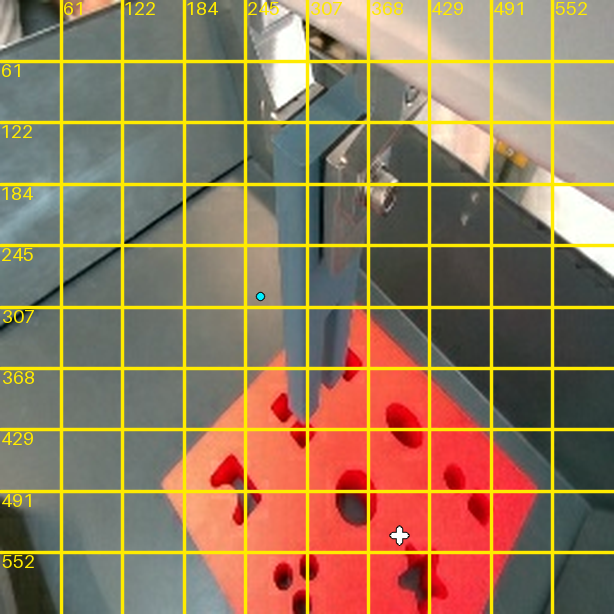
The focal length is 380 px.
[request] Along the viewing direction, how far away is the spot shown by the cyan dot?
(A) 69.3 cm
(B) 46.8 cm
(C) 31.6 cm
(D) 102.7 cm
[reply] (B)
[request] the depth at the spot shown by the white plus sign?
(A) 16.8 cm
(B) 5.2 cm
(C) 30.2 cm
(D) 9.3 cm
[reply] (C)
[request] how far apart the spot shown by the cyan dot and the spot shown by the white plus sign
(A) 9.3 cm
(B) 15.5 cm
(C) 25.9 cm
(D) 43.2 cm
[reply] (C)
